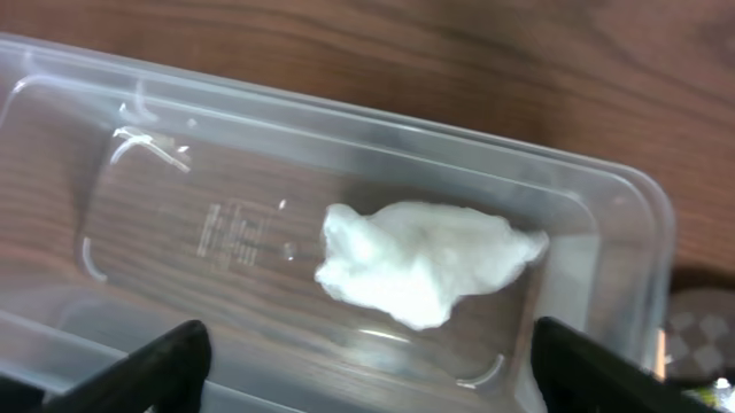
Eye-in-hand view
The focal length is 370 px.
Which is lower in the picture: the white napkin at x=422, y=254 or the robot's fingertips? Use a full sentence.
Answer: In the picture, the robot's fingertips appear lower than the white napkin at x=422, y=254.
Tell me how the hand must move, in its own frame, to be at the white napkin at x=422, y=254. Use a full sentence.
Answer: The gripper should go 27 mm to the right, 34 mm down and 91 mm forward.
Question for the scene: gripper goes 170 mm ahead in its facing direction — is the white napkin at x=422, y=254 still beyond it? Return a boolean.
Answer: false
